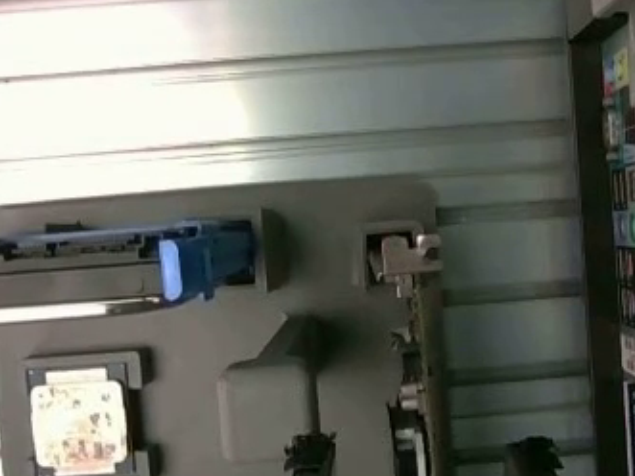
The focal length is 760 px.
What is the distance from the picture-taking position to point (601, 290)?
345mm

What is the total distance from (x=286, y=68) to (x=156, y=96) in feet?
0.214

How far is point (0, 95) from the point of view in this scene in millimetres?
382

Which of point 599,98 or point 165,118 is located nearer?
point 599,98

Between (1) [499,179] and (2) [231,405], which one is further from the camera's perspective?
(1) [499,179]

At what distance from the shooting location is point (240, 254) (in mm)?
304

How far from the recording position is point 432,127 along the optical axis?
36.6 centimetres

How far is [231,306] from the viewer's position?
0.370 m

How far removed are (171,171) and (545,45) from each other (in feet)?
0.632

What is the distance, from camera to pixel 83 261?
0.726ft

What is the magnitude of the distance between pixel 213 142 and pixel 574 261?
18.6 centimetres

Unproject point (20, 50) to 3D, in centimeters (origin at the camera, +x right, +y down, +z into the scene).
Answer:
(-14.5, -9.2, 38.0)

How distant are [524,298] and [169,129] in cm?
19.3

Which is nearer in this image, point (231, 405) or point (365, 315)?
point (231, 405)

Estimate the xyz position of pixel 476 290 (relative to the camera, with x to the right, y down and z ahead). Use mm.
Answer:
(78, 26, 367)

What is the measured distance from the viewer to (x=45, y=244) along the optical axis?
22.3 cm

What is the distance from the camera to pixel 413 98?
36.6 cm

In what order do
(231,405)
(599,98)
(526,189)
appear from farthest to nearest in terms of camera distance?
(526,189) > (599,98) > (231,405)

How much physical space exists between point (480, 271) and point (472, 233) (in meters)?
0.019

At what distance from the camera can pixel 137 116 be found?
0.377 metres

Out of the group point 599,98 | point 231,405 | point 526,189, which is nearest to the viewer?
point 231,405

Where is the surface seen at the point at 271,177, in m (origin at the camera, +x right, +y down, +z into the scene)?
(-0.022, -0.030, 0.374)

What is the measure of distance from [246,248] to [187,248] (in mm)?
106
